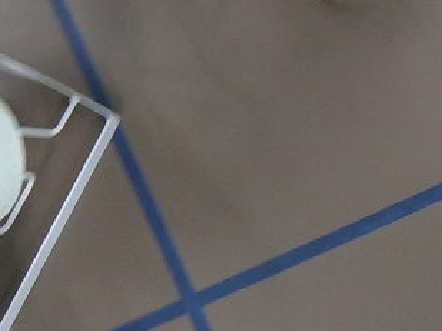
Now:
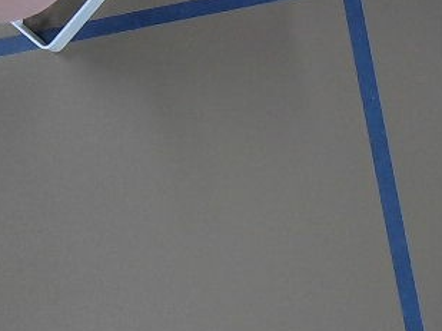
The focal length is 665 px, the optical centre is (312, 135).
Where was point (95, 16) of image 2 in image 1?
out of view
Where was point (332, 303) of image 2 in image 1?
out of view
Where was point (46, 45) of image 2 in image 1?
out of view
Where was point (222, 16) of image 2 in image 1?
out of view
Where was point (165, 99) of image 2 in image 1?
out of view
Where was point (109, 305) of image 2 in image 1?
out of view
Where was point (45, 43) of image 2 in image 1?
out of view
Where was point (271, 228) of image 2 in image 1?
out of view
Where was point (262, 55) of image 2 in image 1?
out of view
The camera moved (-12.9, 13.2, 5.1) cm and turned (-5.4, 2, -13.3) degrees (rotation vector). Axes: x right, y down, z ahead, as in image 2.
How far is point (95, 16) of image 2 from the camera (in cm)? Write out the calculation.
Same point in image 1: out of view, so can't triangulate
Estimated depth ≈ 38.0 cm
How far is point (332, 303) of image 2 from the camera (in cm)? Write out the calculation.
Same point in image 1: out of view, so can't triangulate
Estimated depth ≈ 37.1 cm
